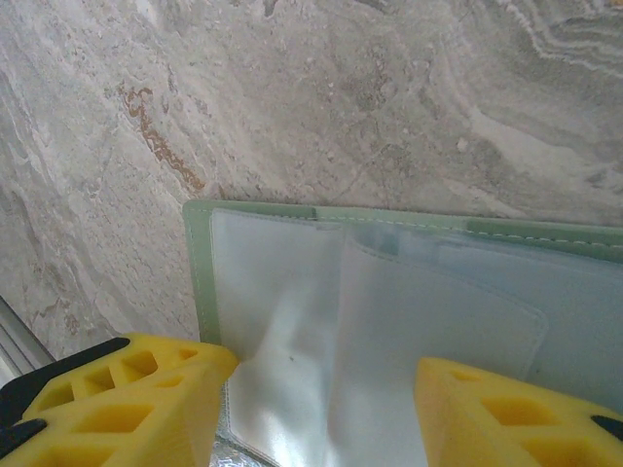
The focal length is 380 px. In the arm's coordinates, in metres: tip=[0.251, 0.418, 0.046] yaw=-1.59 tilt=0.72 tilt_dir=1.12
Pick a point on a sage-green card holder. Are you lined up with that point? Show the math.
Sage-green card holder: at (200, 263)
Going straight down, the gripper lands at: (370, 341)
Gap right in the image ≈ -0.078 m
Gap up in the image ≈ 0.014 m
Image right, in the arm's axes = (cos(yaw), sin(yaw)) = (cos(-1.59), sin(-1.59)) = (-0.019, -1.000)
Image up, in the arm's axes = (-sin(yaw), cos(yaw)) = (1.000, -0.019)
Move = gap right × image right + gap up × image up = -0.078 × (-0.019, -1.000) + 0.014 × (1.000, -0.019) = (0.015, 0.078) m
Target = tip + move = (0.251, 0.418) + (0.015, 0.078) = (0.266, 0.496) m
Distance to move = √(0.015² + 0.078²) = 0.079 m
Lined up (within 0.02 m)? 0.079 ≥ 0.02, so no
